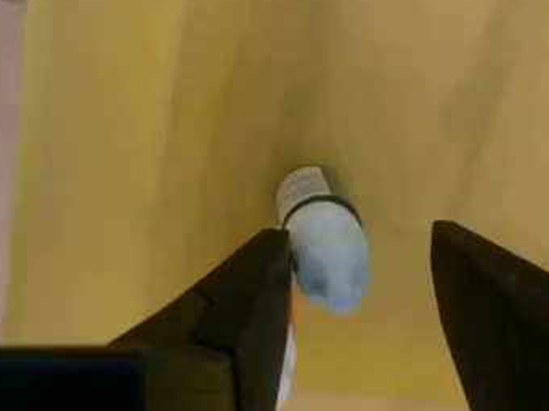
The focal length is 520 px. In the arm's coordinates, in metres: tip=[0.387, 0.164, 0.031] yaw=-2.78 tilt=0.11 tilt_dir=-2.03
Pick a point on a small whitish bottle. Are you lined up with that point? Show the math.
Small whitish bottle: at (318, 215)
Where the gripper would land: (362, 239)
Gap right in the image ≈ -0.009 m
Gap up in the image ≈ 0.004 m
Image right, in the arm's axes = (cos(yaw), sin(yaw)) = (cos(-2.78), sin(-2.78)) = (-0.935, -0.354)
Image up, in the arm's axes = (-sin(yaw), cos(yaw)) = (0.354, -0.935)
Move = gap right · image right + gap up · image up = -0.009 · (-0.935, -0.354) + 0.004 · (0.354, -0.935) = (0.010, -0.001) m
New position = tip + move = (0.387, 0.164) + (0.010, -0.001) = (0.397, 0.163) m
Distance to move = √(0.010² + (-0.001)²) = 0.010 m
Lined up (within 0.02 m)? 0.010 < 0.02, so yes
